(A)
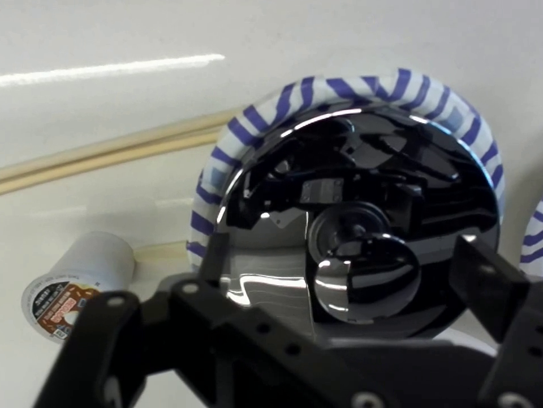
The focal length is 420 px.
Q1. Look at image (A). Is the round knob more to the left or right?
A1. right

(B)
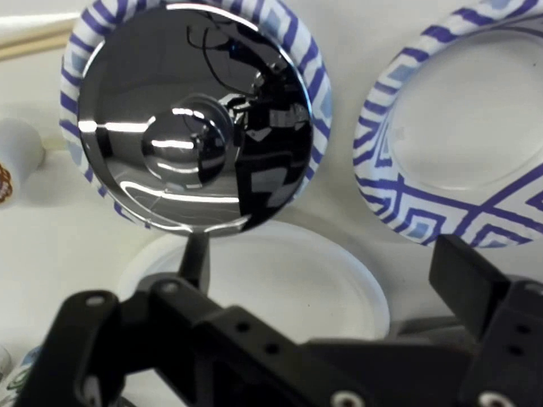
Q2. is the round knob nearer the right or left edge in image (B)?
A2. left

